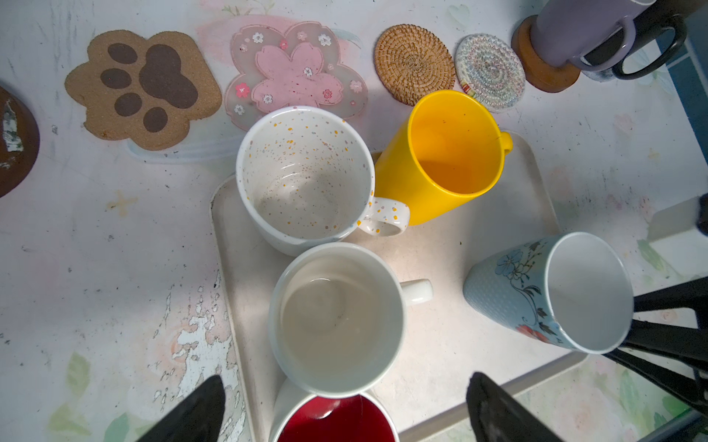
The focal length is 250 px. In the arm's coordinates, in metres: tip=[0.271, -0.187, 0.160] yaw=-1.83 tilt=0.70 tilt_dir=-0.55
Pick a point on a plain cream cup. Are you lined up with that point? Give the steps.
Plain cream cup: pixel (337, 317)
Where the gripper would land if it went straight down: (311, 322)
Error right in the picture ~ 0.025 m
Error up in the picture ~ 0.004 m
Picture right, in the arm's axes = (cos(yaw), sin(yaw)) = (cos(-1.83), sin(-1.83)) = (-0.256, -0.967)
Picture up, in the arm's axes = (-sin(yaw), cos(yaw)) = (0.967, -0.256)
Move = error right * picture right + error up * picture up = 0.025 * (-0.256, -0.967) + 0.004 * (0.967, -0.256) = (-0.003, -0.025) m
Target = tip + move = (0.271, -0.187) + (-0.003, -0.025) = (0.268, -0.212) m
Distance to move = sqrt((-0.003)**2 + (-0.025)**2) = 0.025 m
Lined up (within 0.02 m)? 0.025 >= 0.02, so no
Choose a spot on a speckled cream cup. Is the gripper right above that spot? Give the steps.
Speckled cream cup: pixel (305, 172)
Where the gripper would land if it went straight down: (311, 322)
Error right in the picture ~ -0.010 m
Error up in the picture ~ 0.136 m
Picture right, in the arm's axes = (cos(yaw), sin(yaw)) = (cos(-1.83), sin(-1.83)) = (-0.256, -0.967)
Picture up, in the arm's axes = (-sin(yaw), cos(yaw)) = (0.967, -0.256)
Move = error right * picture right + error up * picture up = -0.010 * (-0.256, -0.967) + 0.136 * (0.967, -0.256) = (0.134, -0.025) m
Target = tip + move = (0.271, -0.187) + (0.134, -0.025) = (0.405, -0.212) m
Distance to move = sqrt(0.134**2 + (-0.025)**2) = 0.136 m
Lined up (within 0.02 m)? 0.136 >= 0.02, so no
